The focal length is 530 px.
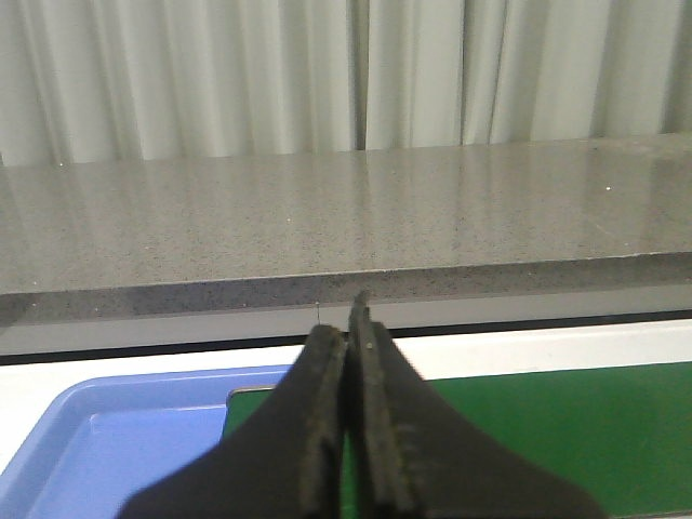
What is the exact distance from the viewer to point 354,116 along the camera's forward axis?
1.197 metres

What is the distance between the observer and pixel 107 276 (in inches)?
24.98

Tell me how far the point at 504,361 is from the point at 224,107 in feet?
2.760

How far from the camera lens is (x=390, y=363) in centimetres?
9.8

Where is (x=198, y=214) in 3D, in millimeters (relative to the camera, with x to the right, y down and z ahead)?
(-234, -33, 838)

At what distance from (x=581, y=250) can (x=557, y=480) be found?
2.057 ft

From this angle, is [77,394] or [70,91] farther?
[70,91]

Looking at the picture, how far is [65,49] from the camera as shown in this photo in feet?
3.589

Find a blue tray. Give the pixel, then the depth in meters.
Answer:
[98,434], 0.519 meters

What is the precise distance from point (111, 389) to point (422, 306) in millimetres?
352

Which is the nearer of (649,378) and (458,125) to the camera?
(649,378)

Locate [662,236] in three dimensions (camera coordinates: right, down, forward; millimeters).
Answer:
(388, 1, 659)

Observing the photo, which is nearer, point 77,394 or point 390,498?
point 390,498

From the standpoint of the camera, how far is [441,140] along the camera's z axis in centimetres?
122.0

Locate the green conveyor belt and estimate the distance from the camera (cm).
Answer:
(541, 434), 40.5 cm

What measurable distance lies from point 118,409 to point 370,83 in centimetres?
85.4

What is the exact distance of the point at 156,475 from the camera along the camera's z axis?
46.6 cm

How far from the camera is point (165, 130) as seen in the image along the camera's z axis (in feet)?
3.967

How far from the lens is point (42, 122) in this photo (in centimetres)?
118.2
